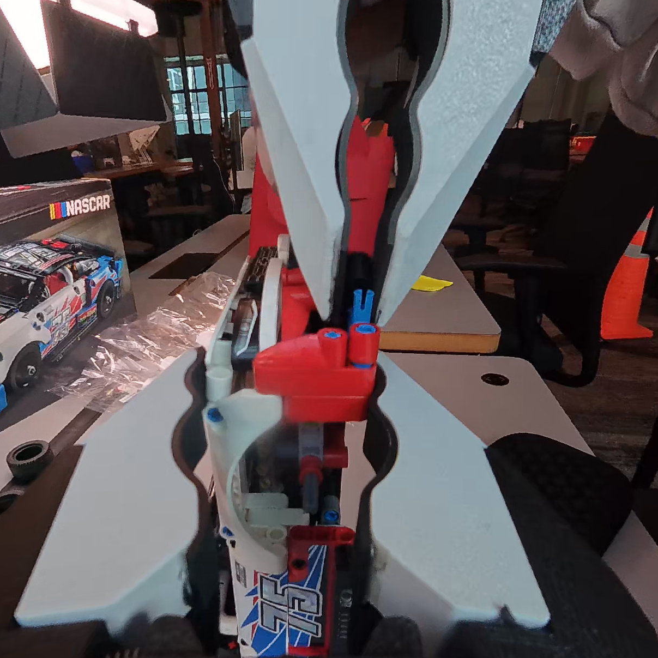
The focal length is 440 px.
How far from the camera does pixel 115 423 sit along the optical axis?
0.092m

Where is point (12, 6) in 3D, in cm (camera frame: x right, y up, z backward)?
(-22.6, 22.2, -32.5)

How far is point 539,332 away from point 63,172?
1.480 meters

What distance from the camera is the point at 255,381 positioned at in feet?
0.363

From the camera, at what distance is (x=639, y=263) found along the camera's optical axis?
245.0 centimetres

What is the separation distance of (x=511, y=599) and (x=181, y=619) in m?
0.048

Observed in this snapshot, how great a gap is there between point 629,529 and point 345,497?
9.66 inches

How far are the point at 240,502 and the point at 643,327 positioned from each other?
300.5 centimetres

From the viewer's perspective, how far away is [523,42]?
0.109 m

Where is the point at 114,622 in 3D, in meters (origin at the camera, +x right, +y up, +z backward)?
(-0.030, -0.041, -0.053)

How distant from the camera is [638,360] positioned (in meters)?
2.330

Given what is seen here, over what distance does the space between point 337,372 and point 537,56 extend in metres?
0.081

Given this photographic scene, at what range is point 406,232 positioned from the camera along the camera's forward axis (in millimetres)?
111

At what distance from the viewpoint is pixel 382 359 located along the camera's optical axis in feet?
0.414

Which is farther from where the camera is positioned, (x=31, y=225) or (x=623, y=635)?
(x=31, y=225)

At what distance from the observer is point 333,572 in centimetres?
14.4

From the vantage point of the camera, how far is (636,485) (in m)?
0.851

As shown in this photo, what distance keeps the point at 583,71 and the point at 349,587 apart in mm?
278

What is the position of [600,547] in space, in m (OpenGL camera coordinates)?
(0.216, -0.179, -0.354)
